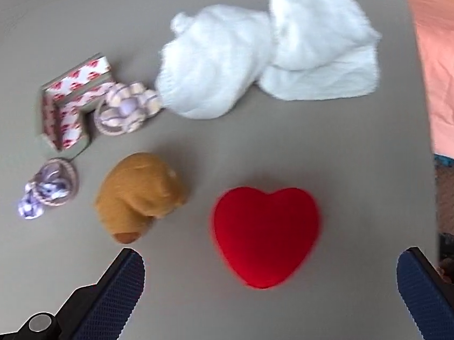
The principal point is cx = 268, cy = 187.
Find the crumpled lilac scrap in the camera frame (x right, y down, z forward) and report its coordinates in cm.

(-13.0, 1.2, 16.2)

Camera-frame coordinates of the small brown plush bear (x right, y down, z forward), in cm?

(-6.0, 1.2, 14.3)

